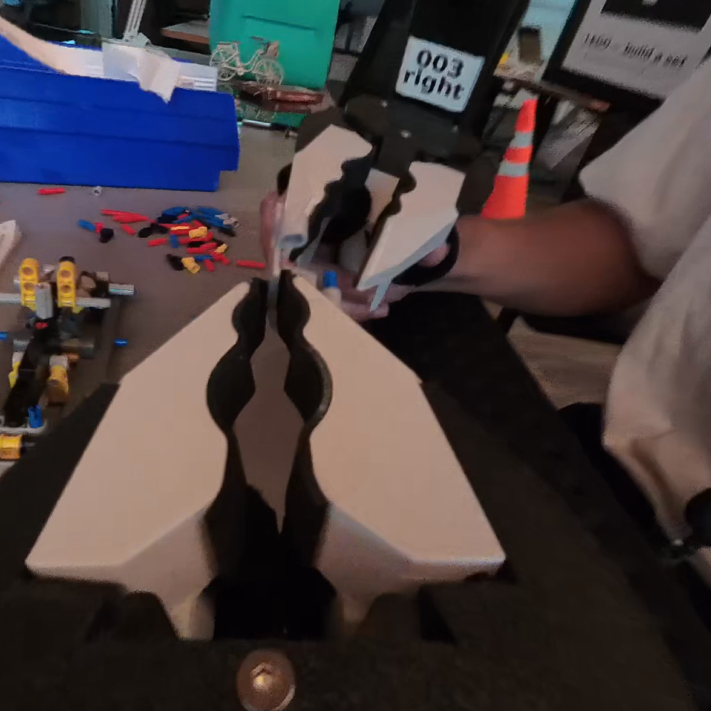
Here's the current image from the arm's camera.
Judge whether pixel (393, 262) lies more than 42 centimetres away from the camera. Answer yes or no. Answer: No
